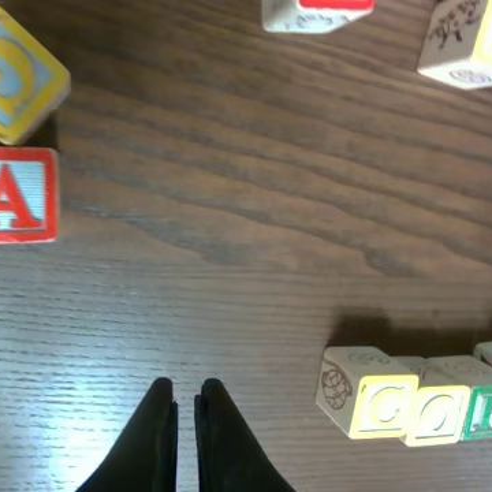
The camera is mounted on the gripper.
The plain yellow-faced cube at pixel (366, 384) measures 42 mm across.
